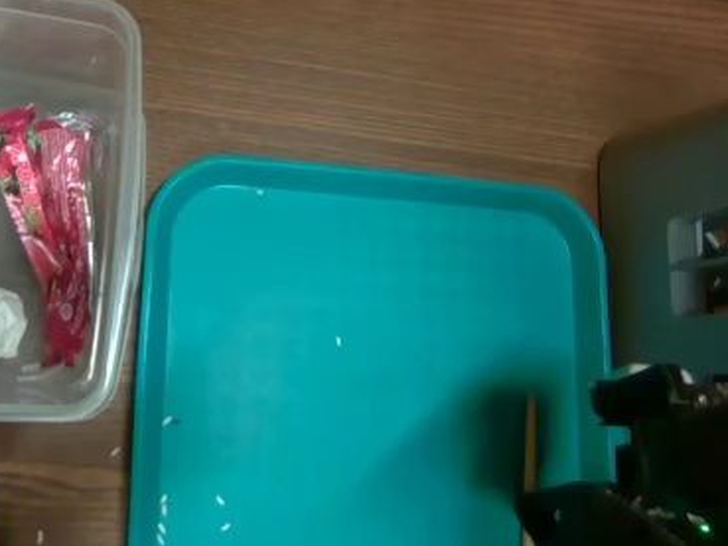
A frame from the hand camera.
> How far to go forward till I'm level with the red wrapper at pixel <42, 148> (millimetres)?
~259 millimetres
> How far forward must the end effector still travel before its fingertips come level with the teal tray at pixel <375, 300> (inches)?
~11 inches
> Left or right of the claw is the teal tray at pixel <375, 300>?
right
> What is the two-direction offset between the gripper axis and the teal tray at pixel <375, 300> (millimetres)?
right 63 millimetres, down 114 millimetres
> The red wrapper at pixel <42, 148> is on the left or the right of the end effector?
left
